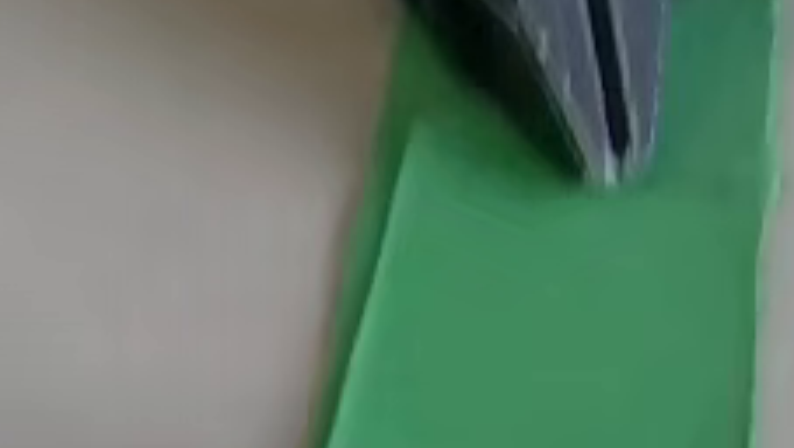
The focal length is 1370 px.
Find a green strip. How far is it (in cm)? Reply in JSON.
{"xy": [543, 334], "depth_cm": 12.1}
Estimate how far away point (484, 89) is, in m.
0.130
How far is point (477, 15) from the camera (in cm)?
12.1
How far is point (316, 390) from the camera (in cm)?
12.1
